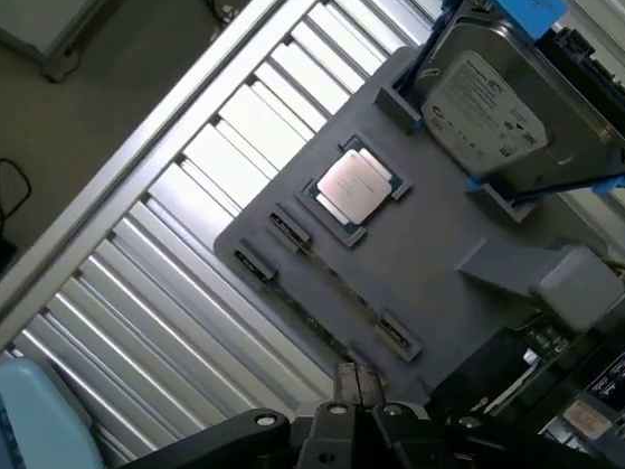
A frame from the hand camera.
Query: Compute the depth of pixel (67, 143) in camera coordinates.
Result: About 123 cm.
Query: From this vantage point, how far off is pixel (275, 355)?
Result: Around 34 cm.
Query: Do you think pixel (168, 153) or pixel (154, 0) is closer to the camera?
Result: pixel (168, 153)
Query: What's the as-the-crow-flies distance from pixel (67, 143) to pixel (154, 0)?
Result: That's roughly 46 cm.
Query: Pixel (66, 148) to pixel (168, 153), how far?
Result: I'd say 108 cm.
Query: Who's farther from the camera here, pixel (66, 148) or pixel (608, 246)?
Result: Pixel (66, 148), by depth.
